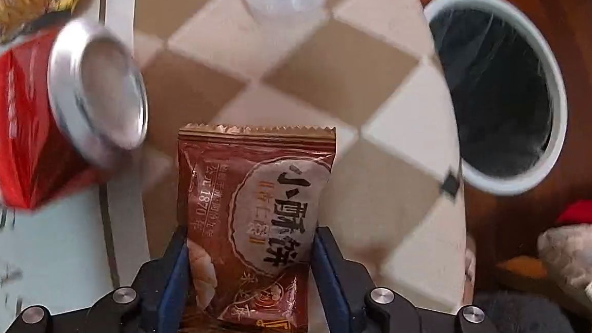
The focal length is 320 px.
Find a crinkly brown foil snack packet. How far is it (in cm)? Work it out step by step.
Location: (251, 231)
Opposite edges: (186, 235), (312, 241)
Apparent size = sqrt((312 - 186)**2 + (241 - 235)**2) = 126 px
Physical size ~ 4.4 cm
Depth = focal length * physical size / apparent size = 320 * 4.4 / 126 = 11.2 cm
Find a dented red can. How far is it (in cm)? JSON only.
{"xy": [44, 123], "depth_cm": 9.8}
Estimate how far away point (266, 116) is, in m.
0.139
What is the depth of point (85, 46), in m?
0.098
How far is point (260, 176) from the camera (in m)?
0.106
